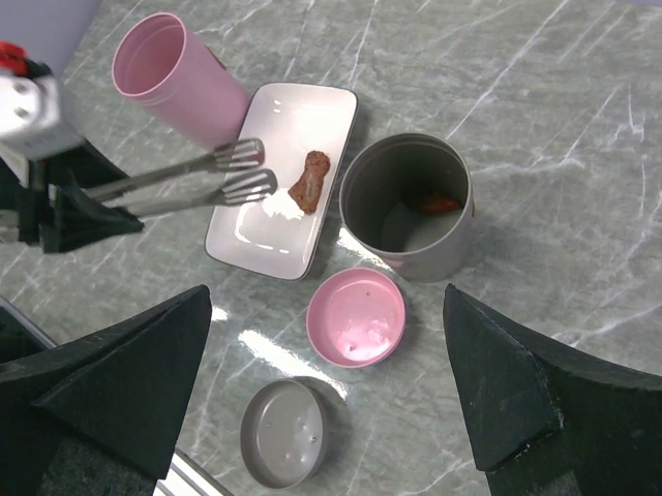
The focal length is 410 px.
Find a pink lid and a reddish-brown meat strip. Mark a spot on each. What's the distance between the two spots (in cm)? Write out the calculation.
Pink lid: pixel (354, 315), depth ≈ 46.5 cm
Reddish-brown meat strip: pixel (308, 181), depth ≈ 50.4 cm
Gap across the image ≈ 16.9 cm
Depth gap = 50.4 - 46.5 = 3.9 cm
Distance = √(gap across the image² + depth gap²) = √(16.9² + 3.9²) = 17.3 cm
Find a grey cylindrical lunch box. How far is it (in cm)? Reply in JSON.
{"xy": [409, 207], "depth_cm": 47.0}
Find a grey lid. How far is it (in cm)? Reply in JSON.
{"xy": [284, 432], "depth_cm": 46.3}
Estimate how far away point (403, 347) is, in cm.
44.7
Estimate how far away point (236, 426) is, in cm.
49.1
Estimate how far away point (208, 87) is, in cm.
48.2
